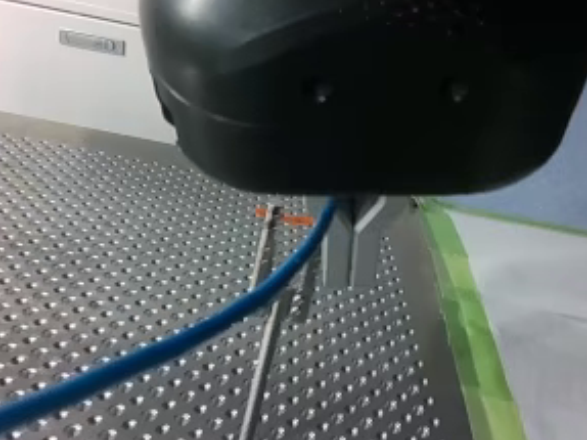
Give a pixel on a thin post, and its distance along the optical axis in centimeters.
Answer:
[268,334], 32.5 centimeters

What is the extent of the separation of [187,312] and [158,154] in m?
0.30

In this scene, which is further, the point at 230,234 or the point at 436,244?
the point at 436,244

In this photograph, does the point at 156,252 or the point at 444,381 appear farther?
the point at 156,252

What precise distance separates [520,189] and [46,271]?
0.64 meters

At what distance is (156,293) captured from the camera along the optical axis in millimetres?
492

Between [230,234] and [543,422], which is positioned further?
[230,234]

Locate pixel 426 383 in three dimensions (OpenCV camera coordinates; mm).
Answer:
(100, 123, 461)

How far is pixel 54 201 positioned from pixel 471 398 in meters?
0.41

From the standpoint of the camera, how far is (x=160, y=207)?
616 millimetres

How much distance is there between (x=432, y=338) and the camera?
51.3 cm

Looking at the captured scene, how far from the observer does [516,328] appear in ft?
1.83

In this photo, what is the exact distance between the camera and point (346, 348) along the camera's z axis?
47.7 centimetres

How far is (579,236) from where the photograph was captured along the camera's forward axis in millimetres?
788

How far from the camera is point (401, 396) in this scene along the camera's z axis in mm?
444

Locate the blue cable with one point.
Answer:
(119, 369)

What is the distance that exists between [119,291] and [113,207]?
5.37 inches

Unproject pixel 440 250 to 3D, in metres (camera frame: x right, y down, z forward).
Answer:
(0.157, 0.033, 0.660)

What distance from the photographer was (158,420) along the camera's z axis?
1.241 feet
